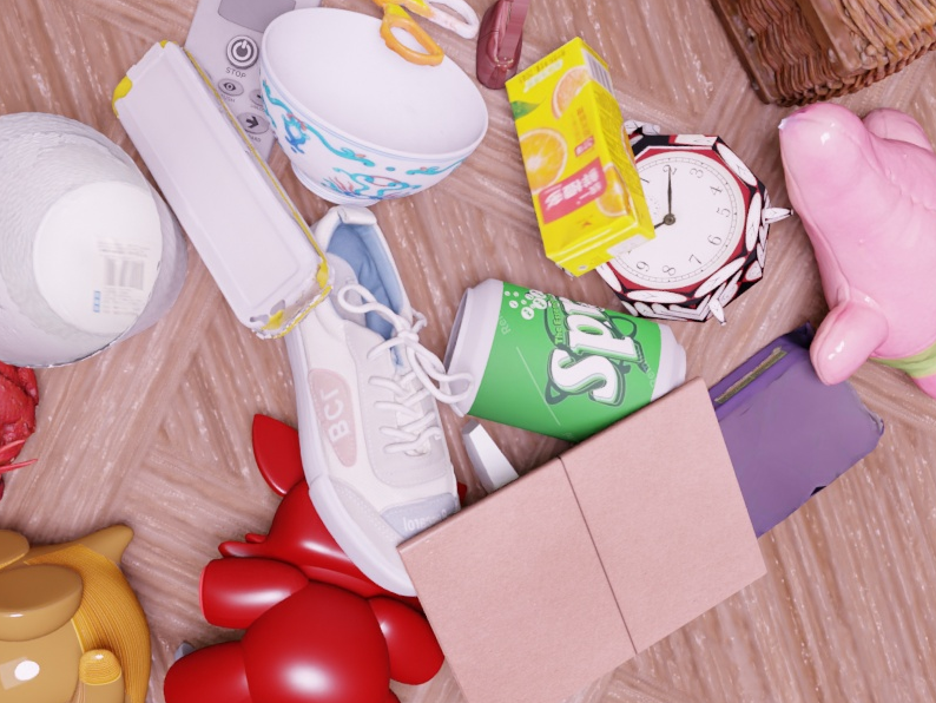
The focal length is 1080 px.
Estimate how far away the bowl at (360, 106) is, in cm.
67.1
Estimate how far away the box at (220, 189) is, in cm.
65.1
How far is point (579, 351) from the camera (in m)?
0.642
